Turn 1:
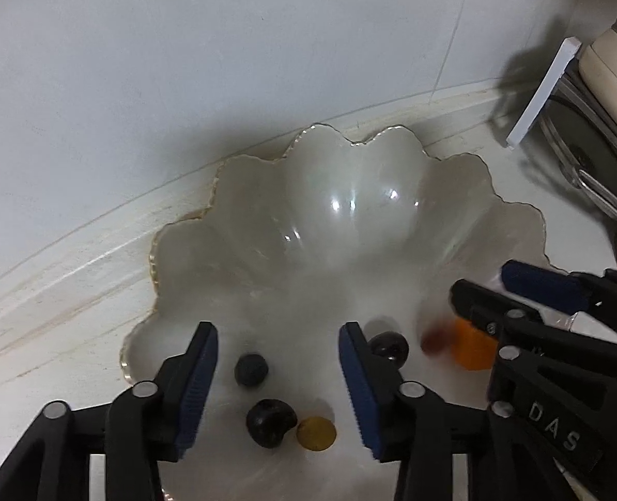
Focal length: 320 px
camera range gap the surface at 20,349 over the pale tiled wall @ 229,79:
1 in
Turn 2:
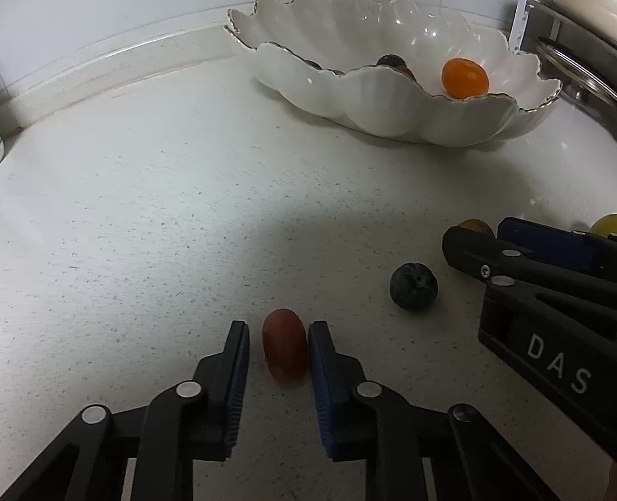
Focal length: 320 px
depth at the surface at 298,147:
8 in
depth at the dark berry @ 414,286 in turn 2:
5 in
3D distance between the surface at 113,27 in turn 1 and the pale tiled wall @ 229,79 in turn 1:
3 in
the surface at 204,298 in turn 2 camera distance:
6 in
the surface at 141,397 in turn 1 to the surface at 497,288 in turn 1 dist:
9 in
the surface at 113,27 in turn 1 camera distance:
4 in
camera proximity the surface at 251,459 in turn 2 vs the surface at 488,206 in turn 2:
the surface at 251,459 in turn 2
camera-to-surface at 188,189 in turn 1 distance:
8 in
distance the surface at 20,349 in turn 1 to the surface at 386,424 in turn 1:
11 in
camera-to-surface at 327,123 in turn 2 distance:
9 in
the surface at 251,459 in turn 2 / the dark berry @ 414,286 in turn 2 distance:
4 in
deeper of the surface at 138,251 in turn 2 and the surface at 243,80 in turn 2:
the surface at 243,80 in turn 2
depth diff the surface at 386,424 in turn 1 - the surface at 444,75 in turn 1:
-7 in
